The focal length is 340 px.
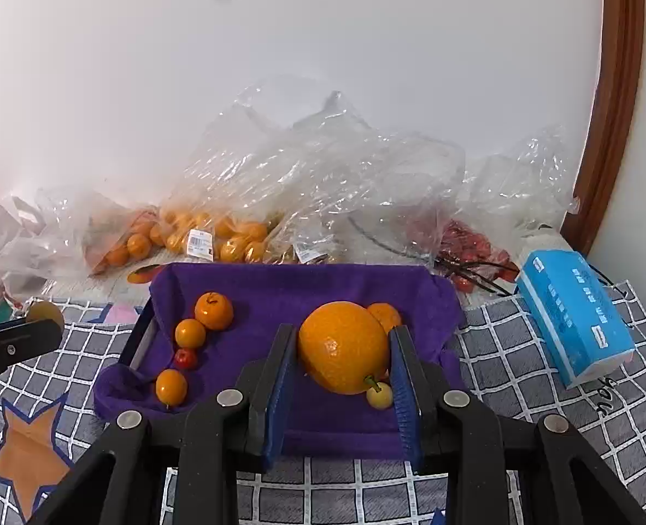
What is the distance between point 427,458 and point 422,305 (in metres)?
0.304

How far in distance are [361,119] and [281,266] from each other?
22.6 centimetres

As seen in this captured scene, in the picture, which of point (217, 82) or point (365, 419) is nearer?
point (365, 419)

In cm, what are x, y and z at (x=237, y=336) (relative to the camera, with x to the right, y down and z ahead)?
(-9.5, 8.1, 35.8)

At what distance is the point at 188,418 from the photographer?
0.068m

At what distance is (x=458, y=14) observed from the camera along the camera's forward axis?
336 millimetres

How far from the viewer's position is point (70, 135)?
17.49 inches

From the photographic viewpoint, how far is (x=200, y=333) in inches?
13.23

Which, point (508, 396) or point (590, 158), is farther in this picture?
point (590, 158)

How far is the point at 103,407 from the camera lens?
0.262 m

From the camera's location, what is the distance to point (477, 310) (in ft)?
1.177

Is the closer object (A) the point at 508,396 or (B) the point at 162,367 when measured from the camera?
(A) the point at 508,396

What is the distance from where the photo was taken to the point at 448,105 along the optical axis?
422 millimetres

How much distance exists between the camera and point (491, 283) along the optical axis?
38.1cm

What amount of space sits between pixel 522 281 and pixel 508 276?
0.055 metres

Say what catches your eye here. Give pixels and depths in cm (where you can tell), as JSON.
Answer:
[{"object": "large orange", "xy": [344, 346], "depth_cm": 10.4}, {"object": "small yellow fruit", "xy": [379, 394]}, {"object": "blue tissue pack", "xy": [575, 318], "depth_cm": 26.4}, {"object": "red fruit", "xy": [185, 359], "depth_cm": 31.5}]

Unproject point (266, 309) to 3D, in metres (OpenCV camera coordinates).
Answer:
(-0.065, 0.055, 0.385)

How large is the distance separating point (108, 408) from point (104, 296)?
0.209m
